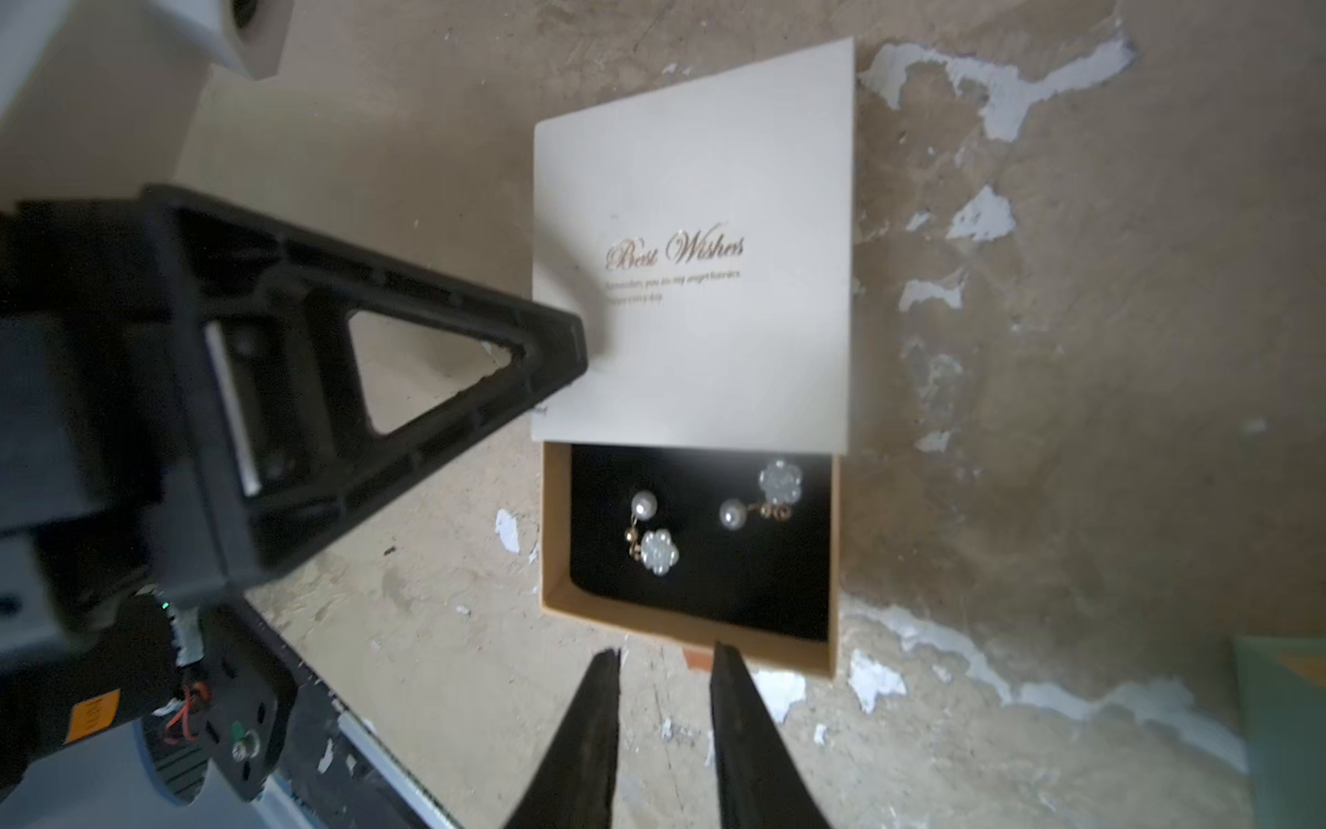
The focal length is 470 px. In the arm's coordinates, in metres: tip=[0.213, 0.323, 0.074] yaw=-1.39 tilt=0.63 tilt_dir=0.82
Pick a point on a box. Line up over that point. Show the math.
Box: at (693, 182)
Going straight down, the gripper lands at: (723, 603)
Gap right in the image ≈ -0.003 m
Gap up in the image ≈ 0.107 m
Image right, in the arm's axes = (cos(yaw), sin(yaw)) = (cos(-1.39), sin(-1.39)) = (0.180, -0.984)
Image up, in the arm's axes = (-sin(yaw), cos(yaw)) = (0.984, 0.180)
Move = gap right × image right + gap up × image up = -0.003 × (0.180, -0.984) + 0.107 × (0.984, 0.180) = (0.105, 0.022) m
Target = tip + move = (0.213, 0.323) + (0.105, 0.022) = (0.318, 0.345) m
Length of the move = √(0.105² + 0.022²) = 0.107 m
Lined up to begin with (within 0.02 m)? 0.107 ≥ 0.02, so no
